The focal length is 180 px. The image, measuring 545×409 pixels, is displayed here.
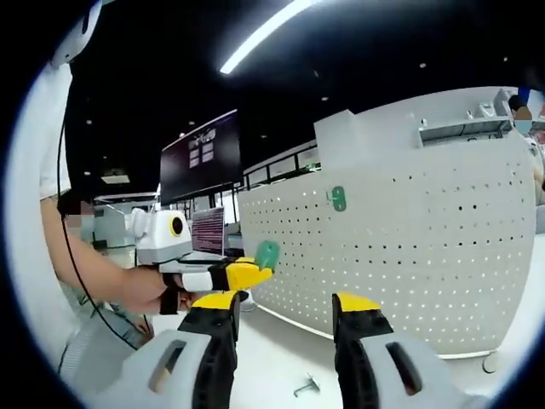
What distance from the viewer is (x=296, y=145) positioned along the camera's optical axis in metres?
3.847

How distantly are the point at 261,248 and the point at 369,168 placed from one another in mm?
207

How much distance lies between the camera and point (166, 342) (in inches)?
1.78

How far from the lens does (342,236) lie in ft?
1.007

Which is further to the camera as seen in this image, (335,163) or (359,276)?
(335,163)

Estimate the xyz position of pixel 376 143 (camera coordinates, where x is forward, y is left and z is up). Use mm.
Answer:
(2388, -1451, 1019)

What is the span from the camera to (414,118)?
5.024ft

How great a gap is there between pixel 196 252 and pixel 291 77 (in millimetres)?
2592

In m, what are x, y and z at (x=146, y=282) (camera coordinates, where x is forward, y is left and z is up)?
(0.161, 0.169, -0.090)

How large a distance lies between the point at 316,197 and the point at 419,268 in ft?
0.750

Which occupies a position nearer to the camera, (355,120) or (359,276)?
(359,276)

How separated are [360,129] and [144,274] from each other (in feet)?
10.219

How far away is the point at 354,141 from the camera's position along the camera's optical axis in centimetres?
252.4

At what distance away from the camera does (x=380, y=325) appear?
0.060 metres

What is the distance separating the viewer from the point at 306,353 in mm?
292

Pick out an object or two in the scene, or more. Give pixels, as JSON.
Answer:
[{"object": "spare metal hook", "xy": [306, 387]}]

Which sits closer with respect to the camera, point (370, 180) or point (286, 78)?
point (370, 180)

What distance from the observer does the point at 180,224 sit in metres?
0.211
